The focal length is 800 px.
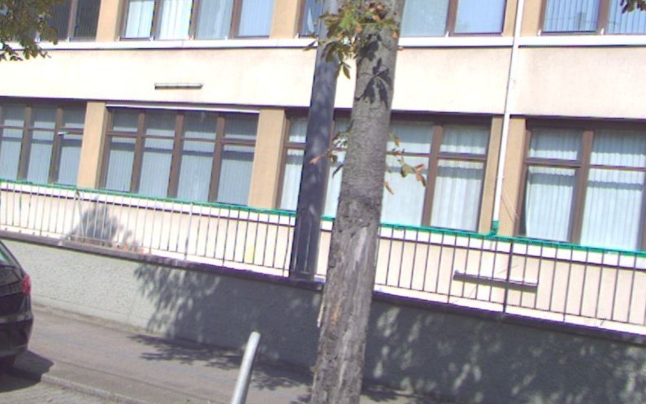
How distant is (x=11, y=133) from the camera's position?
2474 centimetres

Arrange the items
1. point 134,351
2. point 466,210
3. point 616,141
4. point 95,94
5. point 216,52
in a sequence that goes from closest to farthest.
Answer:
point 134,351, point 616,141, point 466,210, point 216,52, point 95,94

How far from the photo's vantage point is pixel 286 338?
928 cm

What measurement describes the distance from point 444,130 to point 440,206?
1.67 meters

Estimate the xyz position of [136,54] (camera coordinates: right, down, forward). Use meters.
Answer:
(-5.26, -3.99, 22.19)

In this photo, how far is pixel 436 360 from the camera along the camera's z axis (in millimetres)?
8503

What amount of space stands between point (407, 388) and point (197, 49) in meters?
14.6

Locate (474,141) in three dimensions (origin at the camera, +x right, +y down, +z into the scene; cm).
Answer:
(334, -129, 1846)

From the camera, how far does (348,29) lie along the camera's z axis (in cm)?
437

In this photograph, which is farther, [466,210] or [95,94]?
[95,94]

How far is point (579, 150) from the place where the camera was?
57.4ft

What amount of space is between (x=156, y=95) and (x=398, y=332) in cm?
1464

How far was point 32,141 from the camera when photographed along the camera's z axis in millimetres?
24394

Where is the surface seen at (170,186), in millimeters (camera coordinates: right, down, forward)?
(-4165, -410, 21474)

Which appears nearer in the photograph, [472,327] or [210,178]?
[472,327]

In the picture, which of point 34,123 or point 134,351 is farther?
point 34,123

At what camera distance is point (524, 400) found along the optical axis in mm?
8123

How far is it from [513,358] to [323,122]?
3.72 metres

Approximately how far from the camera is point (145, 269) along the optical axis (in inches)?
403

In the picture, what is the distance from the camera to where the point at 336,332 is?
15.5 feet

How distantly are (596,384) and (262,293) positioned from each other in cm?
372

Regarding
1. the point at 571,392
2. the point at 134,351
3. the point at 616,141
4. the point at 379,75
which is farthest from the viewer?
the point at 616,141

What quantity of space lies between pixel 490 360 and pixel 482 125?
10.5 meters
